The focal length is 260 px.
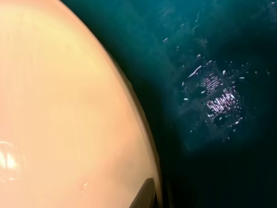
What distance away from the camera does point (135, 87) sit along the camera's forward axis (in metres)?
0.10

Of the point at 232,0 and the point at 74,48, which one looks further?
the point at 74,48

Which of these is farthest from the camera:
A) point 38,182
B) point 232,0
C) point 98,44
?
point 38,182

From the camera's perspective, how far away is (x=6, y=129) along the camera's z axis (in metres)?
0.13

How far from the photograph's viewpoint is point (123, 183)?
0.11 meters

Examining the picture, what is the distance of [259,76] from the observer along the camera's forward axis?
0.08 metres

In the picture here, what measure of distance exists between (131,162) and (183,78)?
0.128 ft

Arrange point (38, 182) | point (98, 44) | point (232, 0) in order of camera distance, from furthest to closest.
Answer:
point (38, 182)
point (98, 44)
point (232, 0)

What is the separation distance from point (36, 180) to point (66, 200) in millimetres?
19

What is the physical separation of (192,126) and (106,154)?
3.8 cm

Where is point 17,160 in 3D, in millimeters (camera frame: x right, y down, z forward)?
(-59, 27, 129)

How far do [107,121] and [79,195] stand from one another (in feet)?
0.12

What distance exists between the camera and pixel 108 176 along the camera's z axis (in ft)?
0.36

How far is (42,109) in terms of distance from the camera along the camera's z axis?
11.9 cm

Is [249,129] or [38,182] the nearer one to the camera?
[249,129]

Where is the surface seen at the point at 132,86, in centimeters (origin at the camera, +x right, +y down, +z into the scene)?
(-0.2, -0.7, 10.1)

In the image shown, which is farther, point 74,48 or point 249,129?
point 74,48

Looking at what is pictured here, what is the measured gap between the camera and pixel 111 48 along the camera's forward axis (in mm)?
104

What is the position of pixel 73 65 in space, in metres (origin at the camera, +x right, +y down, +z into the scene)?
(-0.027, -0.016, 0.110)

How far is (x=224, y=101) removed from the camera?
0.09 m

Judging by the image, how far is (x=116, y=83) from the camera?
0.10 metres

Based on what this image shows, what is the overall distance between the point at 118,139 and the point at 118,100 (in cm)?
1.6

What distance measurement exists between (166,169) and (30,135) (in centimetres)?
6.7
